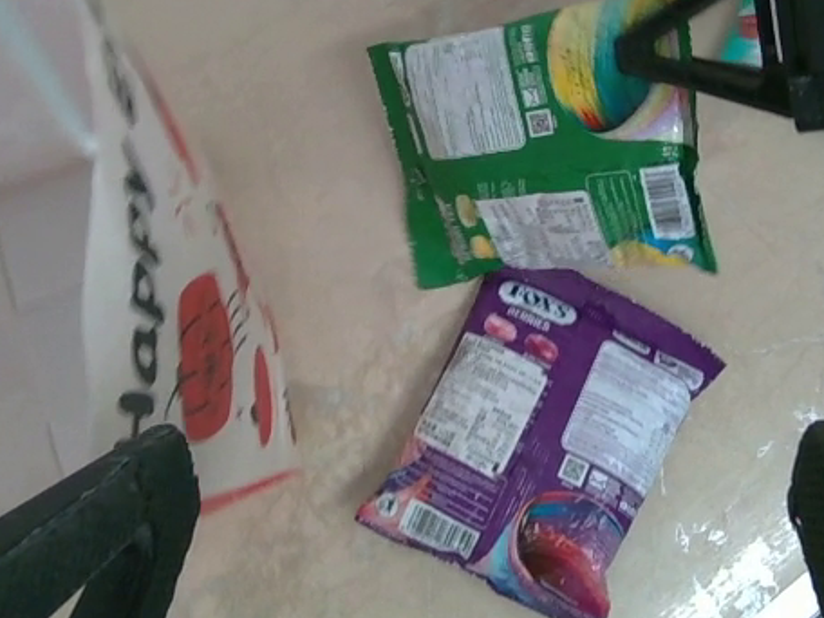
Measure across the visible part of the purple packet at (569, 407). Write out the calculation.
True size ≈ 15.4 cm
Edges: (484, 576), (626, 298)
Size in the image = √((626 - 484)² + (576 - 298)²) = 312 px
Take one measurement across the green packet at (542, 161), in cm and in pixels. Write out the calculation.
True size ≈ 12.2 cm
Edges: (526, 19), (554, 267)
Size in the image = √((554 - 526)² + (267 - 19)²) = 250 px
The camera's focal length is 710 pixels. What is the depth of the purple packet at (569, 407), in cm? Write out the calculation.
Distance = focal length · true size / size in the image = 710 · 15.4 / 312 = 35.0 cm
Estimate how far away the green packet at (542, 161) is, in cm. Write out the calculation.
Distance = focal length · true size / size in the image = 710 · 12.2 / 250 = 34.6 cm
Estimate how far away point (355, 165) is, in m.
0.411
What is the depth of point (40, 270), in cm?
38.1
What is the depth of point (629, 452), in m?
0.341
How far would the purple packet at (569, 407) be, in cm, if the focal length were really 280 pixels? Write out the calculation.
Distance = focal length · true size / size in the image = 280 · 15.4 / 312 = 13.8 cm
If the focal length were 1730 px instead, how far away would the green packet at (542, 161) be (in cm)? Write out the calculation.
Distance = focal length · true size / size in the image = 1730 · 12.2 / 250 = 84.4 cm
